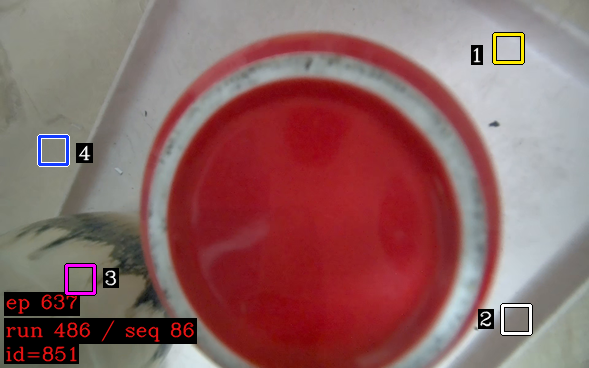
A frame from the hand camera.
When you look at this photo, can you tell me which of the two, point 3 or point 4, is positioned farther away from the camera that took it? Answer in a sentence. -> My answer is point 4.
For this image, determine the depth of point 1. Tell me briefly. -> Looks like 10.5 cm.
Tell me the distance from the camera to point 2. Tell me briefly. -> Roughly 11.5 cm.
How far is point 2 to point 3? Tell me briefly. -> Somewhere around 21.7 cm.
